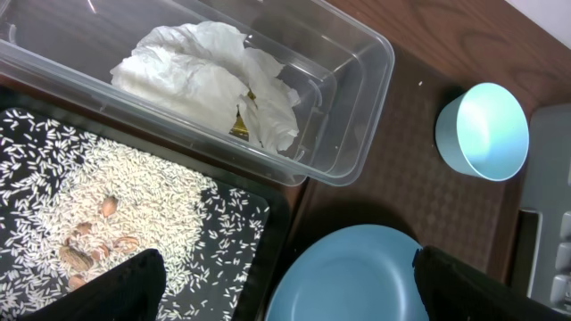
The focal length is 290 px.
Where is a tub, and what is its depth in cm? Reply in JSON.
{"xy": [358, 98], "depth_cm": 27.0}
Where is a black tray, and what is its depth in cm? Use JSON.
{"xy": [263, 209], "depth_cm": 29.7}
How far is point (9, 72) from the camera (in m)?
0.243
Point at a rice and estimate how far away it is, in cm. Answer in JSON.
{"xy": [134, 196], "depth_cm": 26.1}
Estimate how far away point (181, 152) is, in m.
0.277
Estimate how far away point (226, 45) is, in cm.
27.2
